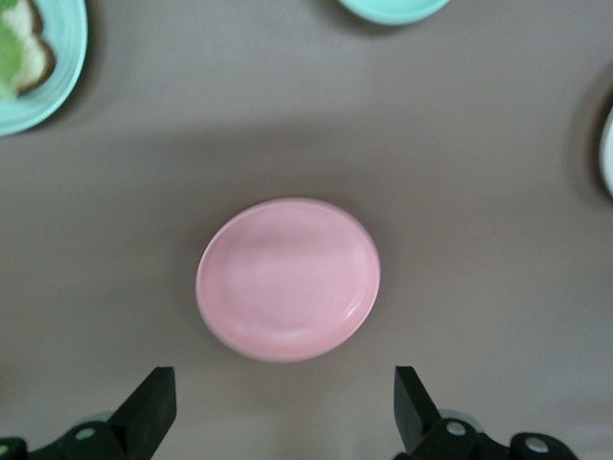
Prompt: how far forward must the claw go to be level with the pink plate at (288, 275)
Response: Something like 0.26 meters.

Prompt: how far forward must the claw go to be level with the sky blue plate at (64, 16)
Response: Something like 0.15 meters.

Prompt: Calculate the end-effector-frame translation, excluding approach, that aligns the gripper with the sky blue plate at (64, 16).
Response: Translate 0.18 meters to the left and 0.22 meters up.

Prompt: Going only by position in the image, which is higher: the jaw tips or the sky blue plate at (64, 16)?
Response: The sky blue plate at (64, 16) is higher in the image.

